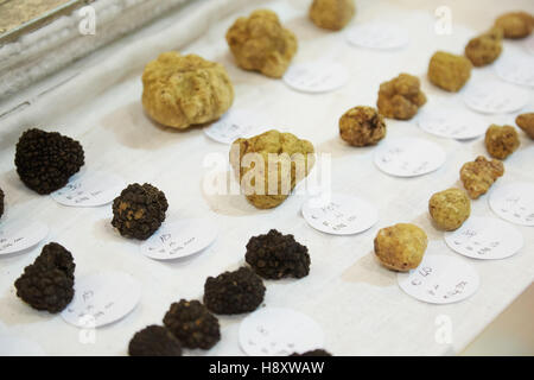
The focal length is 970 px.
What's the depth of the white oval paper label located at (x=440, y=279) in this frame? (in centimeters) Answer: 61.6
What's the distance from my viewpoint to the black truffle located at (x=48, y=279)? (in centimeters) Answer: 58.1
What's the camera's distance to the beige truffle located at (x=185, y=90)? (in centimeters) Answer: 73.7
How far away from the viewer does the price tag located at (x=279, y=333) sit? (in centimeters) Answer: 57.8
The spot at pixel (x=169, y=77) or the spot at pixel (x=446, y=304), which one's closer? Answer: spot at pixel (x=446, y=304)
